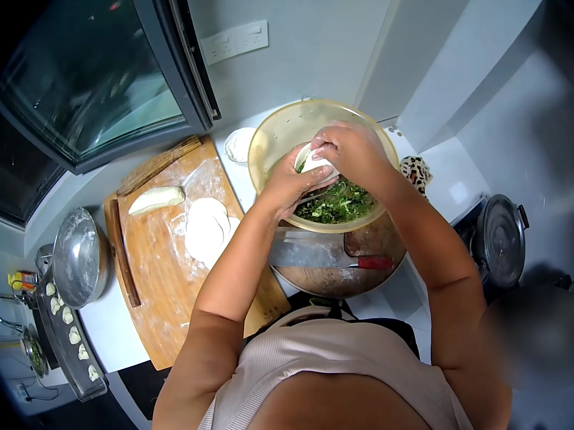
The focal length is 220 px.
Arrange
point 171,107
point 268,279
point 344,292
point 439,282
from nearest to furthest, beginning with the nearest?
point 439,282
point 344,292
point 268,279
point 171,107

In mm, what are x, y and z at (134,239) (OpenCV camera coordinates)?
(-502, 72, 596)

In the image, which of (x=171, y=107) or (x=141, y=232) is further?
(x=171, y=107)

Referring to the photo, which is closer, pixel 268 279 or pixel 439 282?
pixel 439 282

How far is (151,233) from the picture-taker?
60.6 centimetres

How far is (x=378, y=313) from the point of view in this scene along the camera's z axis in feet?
4.059

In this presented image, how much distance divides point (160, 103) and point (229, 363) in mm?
855

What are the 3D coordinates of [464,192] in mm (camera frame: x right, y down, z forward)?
(1838, -264, 1752)

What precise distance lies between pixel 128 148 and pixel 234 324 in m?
0.669

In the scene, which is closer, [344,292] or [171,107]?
[344,292]

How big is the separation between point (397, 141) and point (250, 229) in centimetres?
70.4

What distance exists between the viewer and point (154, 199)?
0.588 metres

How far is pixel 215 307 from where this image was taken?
30.6cm

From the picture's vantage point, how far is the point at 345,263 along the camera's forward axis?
20.06 inches

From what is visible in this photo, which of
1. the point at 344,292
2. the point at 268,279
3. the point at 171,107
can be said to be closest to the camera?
the point at 344,292

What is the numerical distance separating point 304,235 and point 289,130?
14.15 inches

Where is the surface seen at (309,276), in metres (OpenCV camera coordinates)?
(0.051, 0.145, 0.510)

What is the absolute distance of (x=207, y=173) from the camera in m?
0.663

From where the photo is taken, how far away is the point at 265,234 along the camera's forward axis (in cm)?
33.2

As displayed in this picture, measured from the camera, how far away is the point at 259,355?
0.226 m

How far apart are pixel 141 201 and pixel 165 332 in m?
0.400

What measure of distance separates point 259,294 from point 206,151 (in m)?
0.481

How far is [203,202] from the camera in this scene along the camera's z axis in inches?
24.86
